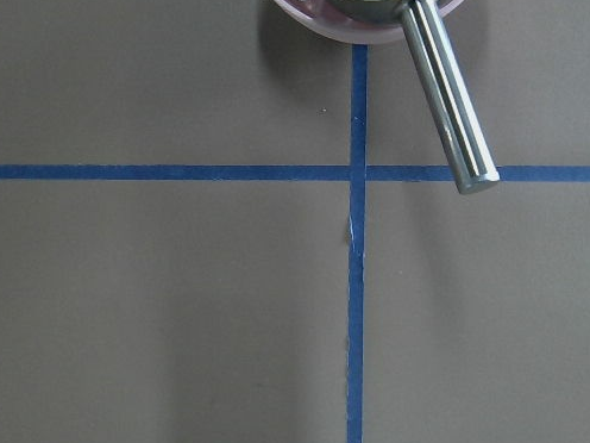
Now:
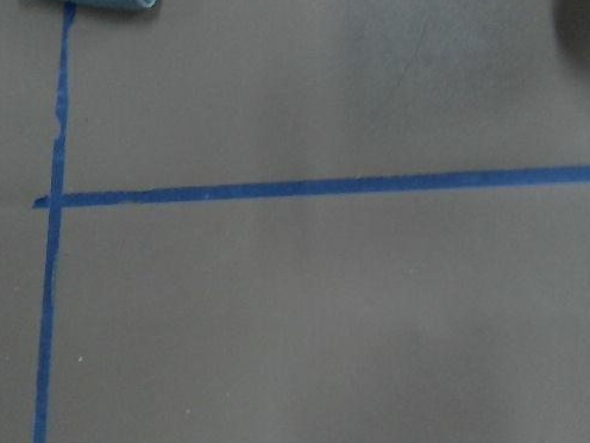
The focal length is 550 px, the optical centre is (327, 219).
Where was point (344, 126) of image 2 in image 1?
[68, 113]
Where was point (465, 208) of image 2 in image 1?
[170, 197]
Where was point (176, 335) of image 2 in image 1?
out of view
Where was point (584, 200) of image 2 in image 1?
[267, 195]
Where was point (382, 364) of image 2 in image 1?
[90, 331]
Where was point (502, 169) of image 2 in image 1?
[203, 163]
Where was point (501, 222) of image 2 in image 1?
[199, 210]
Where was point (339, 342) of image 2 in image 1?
[55, 310]
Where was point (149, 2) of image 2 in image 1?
out of view
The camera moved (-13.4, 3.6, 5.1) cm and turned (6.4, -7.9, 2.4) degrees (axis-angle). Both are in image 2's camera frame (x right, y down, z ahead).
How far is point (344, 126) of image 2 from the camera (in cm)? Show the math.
In image 1: (68, 113)
Lens distortion: small
With the camera's turn undone = (68, 113) rotated by (-6.4, 7.9, -2.4) degrees = (156, 188)
Shift in x = 156 - 344 = -188 px
Pixels from centre = 156 - 327 = -171 px
Depth = (focal length * move right - pixels from centre * move ahead) / shift = (550 * (-13.4) - (-171) * 5.1) / (-188) = (-7370 - (-872.1)) / (-188) = -6497.9 / (-188) = 34.6 cm
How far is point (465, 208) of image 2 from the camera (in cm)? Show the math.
In image 1: (170, 197)
Lens distortion: small
With the camera's turn undone = (170, 197) rotated by (-6.4, 7.9, -2.4) degrees = (250, 263)
Shift in x = 250 - 465 = -215 px
Pixels from centre = 250 - 327 = -77 px
Depth = (focal length * move right - pixels from centre * move ahead) / shift = (550 * (-13.4) - (-77) * 5.1) / (-215) = (-7370 - (-392.7)) / (-215) = -6977.3 / (-215) = 32.5 cm
